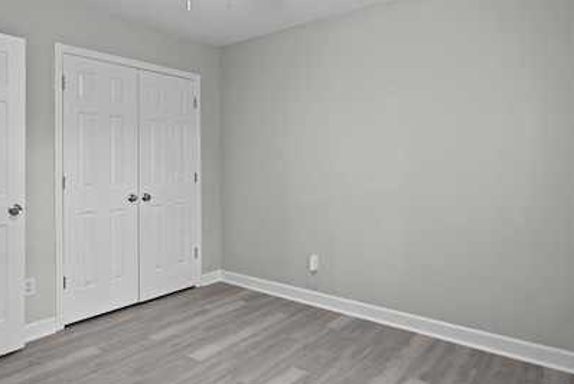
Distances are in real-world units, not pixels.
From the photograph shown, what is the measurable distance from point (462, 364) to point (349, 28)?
2.66m

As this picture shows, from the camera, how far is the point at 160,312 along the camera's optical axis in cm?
335

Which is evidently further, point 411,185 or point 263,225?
point 263,225

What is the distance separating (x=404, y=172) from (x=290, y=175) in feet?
3.76

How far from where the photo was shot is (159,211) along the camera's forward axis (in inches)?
145

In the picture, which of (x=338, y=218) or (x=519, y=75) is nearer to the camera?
(x=519, y=75)

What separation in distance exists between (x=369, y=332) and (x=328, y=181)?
129cm

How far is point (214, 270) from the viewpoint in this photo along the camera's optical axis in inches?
165

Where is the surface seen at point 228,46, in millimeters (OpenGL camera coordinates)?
(-641, 1611, -4024)

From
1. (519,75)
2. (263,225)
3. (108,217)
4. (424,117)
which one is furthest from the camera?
(263,225)

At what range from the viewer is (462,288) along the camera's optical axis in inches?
106

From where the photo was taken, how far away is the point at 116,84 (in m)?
3.24

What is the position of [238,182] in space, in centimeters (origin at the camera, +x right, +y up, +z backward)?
(-52, 12, -407)

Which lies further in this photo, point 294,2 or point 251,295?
point 251,295

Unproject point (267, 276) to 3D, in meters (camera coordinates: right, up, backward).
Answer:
(-0.19, -0.84, -3.85)

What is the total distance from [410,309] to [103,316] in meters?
2.55

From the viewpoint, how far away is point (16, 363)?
2.55m

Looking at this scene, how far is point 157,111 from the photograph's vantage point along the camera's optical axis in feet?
11.7

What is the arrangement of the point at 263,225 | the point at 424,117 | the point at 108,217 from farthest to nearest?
the point at 263,225 → the point at 108,217 → the point at 424,117

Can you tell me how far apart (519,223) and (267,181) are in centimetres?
223

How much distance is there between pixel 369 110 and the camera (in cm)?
305

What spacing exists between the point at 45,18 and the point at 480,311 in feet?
12.7

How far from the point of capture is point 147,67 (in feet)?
11.3
